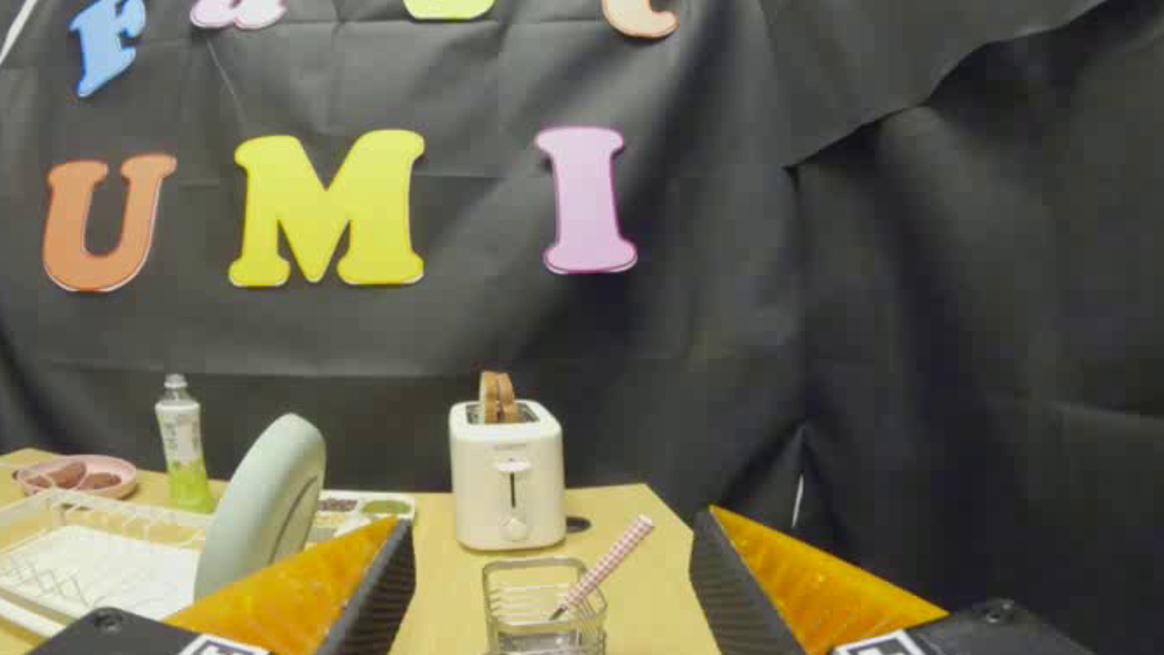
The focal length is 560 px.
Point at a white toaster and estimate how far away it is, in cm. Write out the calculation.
Location: (506, 474)
Edge pixels: (452, 478), (562, 472)
Apparent size = √((562 − 452)² + (478 − 472)²) = 110 px
Actual size ≈ 11.8 cm
Distance from the camera = focal length × actual size ÷ apparent size = 560 × 11.8 ÷ 110 = 60.1 cm
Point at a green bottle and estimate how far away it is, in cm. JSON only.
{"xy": [182, 445], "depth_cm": 58.5}
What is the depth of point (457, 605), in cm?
42.1
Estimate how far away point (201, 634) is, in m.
0.063
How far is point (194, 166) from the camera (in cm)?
86.7
